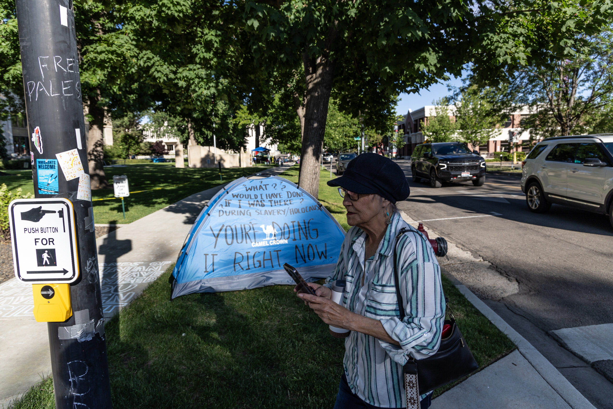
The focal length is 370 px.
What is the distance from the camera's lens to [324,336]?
12.2 ft

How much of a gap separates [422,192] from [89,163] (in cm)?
1736

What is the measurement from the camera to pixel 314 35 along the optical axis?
604 cm

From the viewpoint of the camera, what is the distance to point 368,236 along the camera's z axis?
1.79 meters

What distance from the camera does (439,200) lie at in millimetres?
13039

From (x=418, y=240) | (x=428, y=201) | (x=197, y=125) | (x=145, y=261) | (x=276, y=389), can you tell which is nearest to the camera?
(x=418, y=240)

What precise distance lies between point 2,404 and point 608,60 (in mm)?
28035

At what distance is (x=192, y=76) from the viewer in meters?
8.15

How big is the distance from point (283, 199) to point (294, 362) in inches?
111

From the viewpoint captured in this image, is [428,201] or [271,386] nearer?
[271,386]

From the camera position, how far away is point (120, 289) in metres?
5.16

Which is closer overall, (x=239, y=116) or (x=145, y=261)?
(x=145, y=261)

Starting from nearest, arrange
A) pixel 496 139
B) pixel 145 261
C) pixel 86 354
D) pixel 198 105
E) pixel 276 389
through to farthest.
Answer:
pixel 86 354, pixel 276 389, pixel 145 261, pixel 198 105, pixel 496 139

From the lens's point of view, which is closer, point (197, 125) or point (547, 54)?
point (547, 54)

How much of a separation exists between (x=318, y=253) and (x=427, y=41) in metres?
3.82

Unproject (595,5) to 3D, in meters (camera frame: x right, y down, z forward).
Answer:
(4.27, -2.94, 5.43)

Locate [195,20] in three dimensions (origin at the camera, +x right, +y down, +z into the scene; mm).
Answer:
(-2841, -4688, 9375)

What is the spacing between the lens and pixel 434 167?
55.0 ft

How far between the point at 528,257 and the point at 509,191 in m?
9.40

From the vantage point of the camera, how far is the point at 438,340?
142 centimetres

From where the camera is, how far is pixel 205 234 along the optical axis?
5.16 meters

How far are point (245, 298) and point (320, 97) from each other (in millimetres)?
4856

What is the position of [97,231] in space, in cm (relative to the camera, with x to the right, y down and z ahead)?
(-502, 65, 884)
